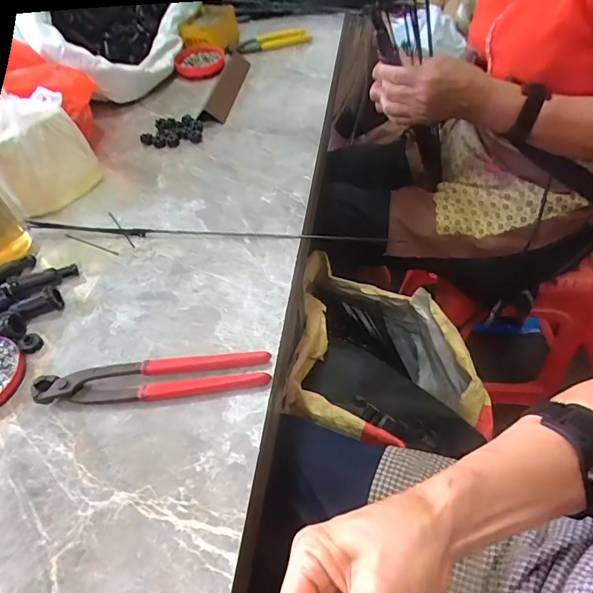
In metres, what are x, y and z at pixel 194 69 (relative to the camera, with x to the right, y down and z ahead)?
(-0.179, -0.399, 0.760)

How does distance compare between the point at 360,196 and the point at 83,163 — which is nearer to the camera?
the point at 83,163

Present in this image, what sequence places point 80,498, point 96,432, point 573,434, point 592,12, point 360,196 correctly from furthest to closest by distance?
point 360,196 → point 592,12 → point 96,432 → point 80,498 → point 573,434

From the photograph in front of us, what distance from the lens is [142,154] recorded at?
625mm

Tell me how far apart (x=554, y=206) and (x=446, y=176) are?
211 mm

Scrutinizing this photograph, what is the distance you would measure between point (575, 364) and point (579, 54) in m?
0.74

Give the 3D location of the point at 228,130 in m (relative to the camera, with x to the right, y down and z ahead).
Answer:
(-0.104, -0.253, 0.658)

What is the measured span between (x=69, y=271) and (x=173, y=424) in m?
0.23

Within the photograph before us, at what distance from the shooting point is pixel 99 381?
381 millimetres

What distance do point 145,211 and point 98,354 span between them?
0.21 meters

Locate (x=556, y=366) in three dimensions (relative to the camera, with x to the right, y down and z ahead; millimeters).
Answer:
(566, 151, 939)

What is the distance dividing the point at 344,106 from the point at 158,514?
3.933 feet

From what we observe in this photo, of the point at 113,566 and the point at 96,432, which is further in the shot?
the point at 96,432

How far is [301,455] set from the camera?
497mm

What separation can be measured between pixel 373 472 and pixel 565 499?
22.3cm

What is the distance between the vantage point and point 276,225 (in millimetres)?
507

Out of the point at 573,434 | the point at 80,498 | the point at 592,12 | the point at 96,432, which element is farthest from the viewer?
the point at 592,12

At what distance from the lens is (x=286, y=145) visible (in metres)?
0.62

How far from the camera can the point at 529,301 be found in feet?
2.60

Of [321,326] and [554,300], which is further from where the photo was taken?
[554,300]

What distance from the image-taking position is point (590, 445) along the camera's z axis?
0.951ft

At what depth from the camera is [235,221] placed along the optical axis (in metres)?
0.52

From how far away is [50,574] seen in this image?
293 millimetres
